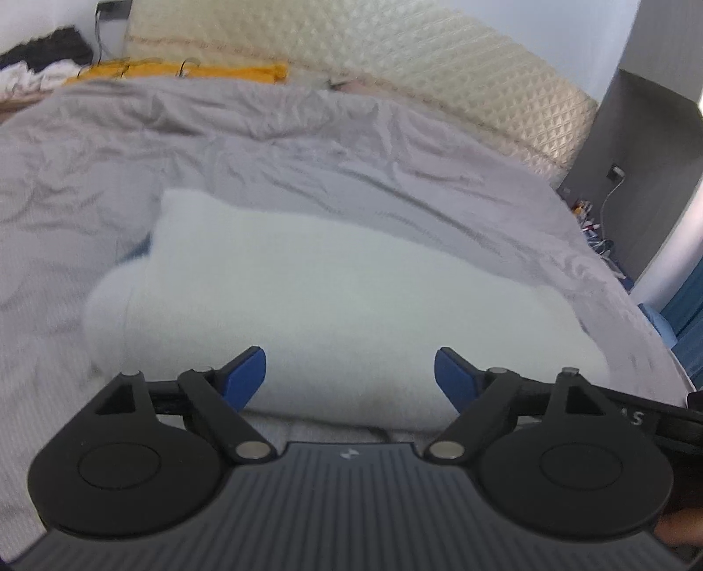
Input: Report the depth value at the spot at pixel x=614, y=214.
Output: 1223 mm
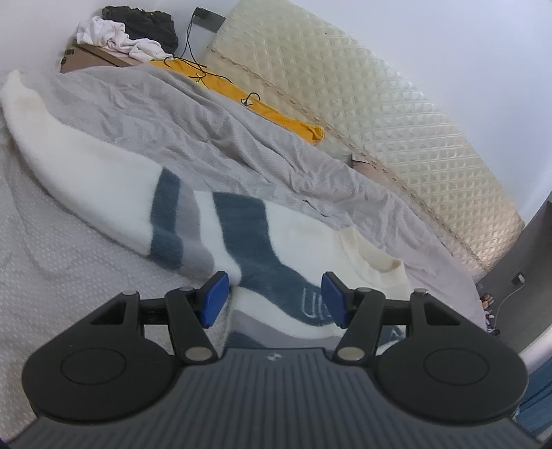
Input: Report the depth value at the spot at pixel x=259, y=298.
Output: 284 mm
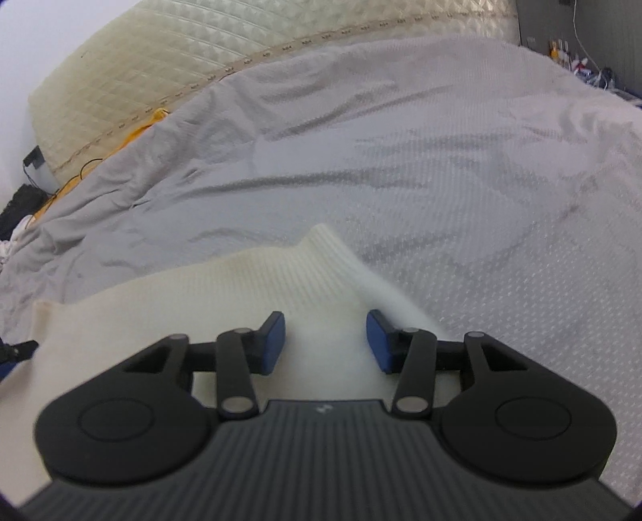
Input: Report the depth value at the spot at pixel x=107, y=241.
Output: 396 mm
